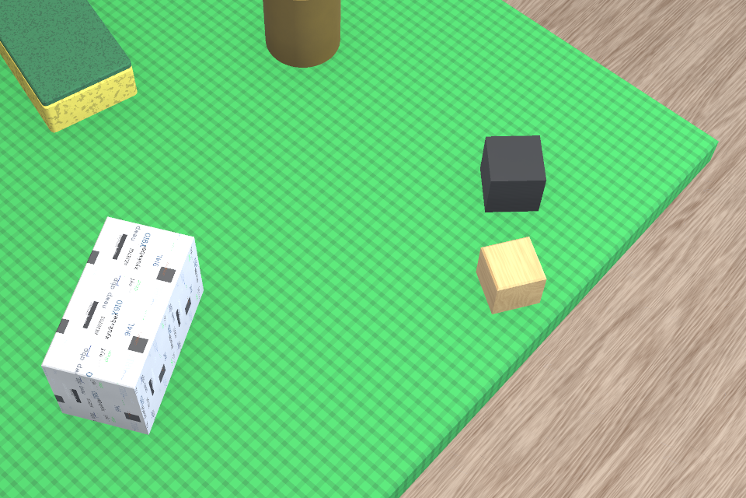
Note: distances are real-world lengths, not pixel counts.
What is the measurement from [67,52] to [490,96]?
13.05 inches

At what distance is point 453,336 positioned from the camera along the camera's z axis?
34.10 inches

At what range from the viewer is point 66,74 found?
93.0cm

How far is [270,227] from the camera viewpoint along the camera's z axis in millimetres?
910

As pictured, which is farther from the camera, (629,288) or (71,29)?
(629,288)

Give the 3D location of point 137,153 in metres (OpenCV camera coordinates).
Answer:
(-0.181, -0.073, 0.941)

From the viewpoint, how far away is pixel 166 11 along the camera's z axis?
1018 mm

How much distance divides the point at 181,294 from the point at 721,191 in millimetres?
1246

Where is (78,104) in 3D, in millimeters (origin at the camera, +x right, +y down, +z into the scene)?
(-225, -110, 938)

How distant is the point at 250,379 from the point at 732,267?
1135 mm

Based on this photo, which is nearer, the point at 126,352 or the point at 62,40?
the point at 126,352

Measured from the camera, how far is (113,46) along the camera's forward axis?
94.6 centimetres

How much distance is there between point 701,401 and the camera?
1684 mm

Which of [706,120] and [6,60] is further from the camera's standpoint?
[706,120]

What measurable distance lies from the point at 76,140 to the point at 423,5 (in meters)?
0.307

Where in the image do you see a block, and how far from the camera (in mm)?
(510, 275), 852 mm

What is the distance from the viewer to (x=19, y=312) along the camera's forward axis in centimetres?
86.6

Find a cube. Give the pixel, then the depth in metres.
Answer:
(512,173), 0.892 metres

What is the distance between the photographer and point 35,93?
36.35 inches
